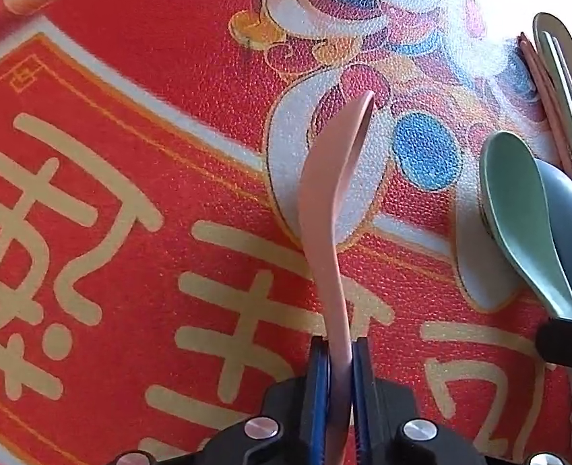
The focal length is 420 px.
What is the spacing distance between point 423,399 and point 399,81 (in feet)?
0.45

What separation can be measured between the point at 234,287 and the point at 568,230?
0.15 m

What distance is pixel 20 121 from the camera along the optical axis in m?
0.13

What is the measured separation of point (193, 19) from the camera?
163mm

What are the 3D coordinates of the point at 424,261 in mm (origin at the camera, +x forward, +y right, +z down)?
(151, 52, 11)

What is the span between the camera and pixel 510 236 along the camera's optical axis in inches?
5.90

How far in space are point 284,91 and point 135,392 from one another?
123 millimetres

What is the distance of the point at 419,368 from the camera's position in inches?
5.39

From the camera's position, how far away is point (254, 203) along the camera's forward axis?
143 mm

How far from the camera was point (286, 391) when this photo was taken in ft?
0.32

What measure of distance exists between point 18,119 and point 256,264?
108 millimetres

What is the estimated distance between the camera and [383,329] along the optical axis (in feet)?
0.46

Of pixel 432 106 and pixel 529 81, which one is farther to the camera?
pixel 529 81

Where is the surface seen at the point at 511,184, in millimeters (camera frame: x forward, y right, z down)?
(151, 92, -20)

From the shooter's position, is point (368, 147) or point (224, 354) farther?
point (368, 147)

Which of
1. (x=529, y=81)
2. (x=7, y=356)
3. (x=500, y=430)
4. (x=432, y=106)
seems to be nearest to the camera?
(x=7, y=356)

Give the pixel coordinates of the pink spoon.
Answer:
(334, 200)

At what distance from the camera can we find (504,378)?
143mm
